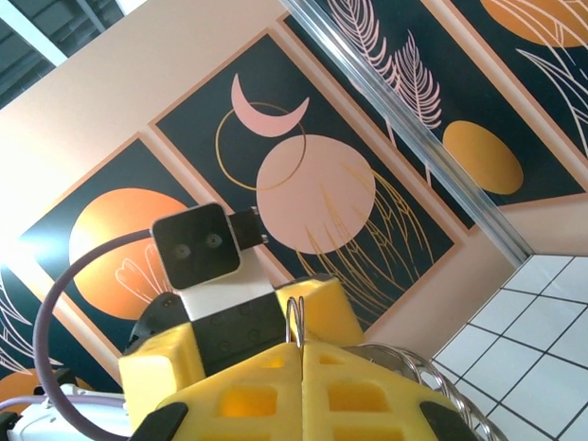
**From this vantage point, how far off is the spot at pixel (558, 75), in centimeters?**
Roughly 47.8 cm from the viewpoint.

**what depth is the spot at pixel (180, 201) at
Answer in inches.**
29.7 in.

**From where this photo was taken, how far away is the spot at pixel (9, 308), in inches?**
Roughly 27.8 in.

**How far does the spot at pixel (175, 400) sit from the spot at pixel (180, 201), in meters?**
The distance is about 0.724 m.

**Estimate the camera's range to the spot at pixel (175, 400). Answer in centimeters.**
Roughly 6.5 cm.

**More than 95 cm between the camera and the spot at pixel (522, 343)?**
No

